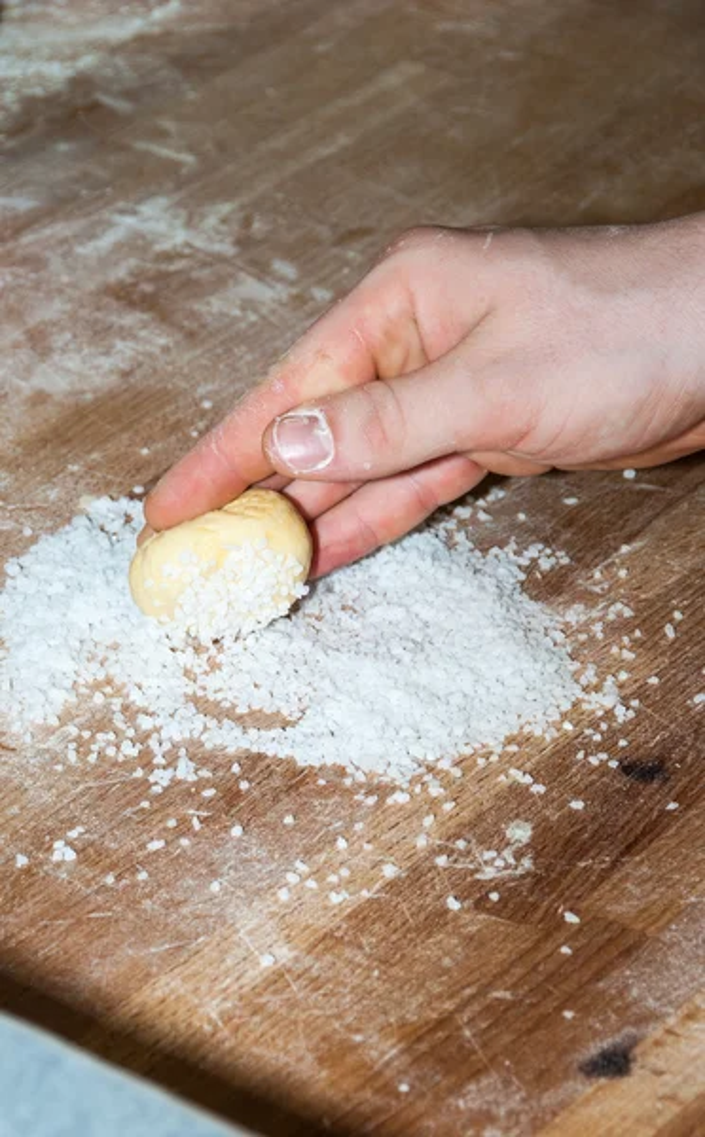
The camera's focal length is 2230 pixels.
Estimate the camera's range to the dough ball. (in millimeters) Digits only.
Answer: 583
